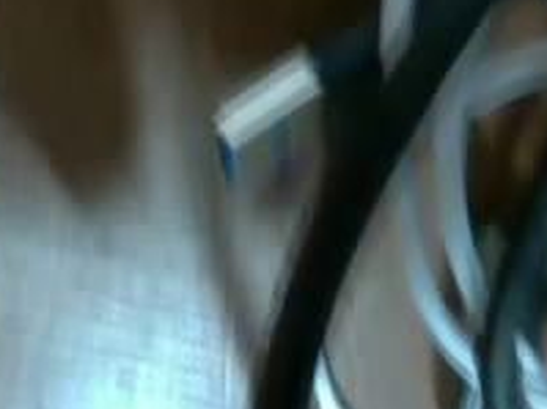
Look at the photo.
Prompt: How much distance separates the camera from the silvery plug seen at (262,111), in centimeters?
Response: It's roughly 11.4 cm from the lens.

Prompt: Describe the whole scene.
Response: This is a blurry close-up with a thick black cable-like strip running diagonally through it. A pale, blue-edged connector-like end sits near the top, and whitish cables curve along the right side. Behind them is a pale surface with a bright glare at the lower left and brownish shadows above.

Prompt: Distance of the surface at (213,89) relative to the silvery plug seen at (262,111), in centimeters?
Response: About 0.7 cm apart.

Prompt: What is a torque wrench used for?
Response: It is used to tighten a bolt or nut to a specific torque.

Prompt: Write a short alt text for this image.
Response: A blurry close-up of dark and pale cables above a light, shiny surface.

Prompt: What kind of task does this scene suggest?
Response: Handling or sorting cables

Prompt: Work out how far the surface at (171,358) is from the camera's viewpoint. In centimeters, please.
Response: Around 12.8 cm.

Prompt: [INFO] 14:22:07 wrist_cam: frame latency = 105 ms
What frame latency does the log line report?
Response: 105 ms

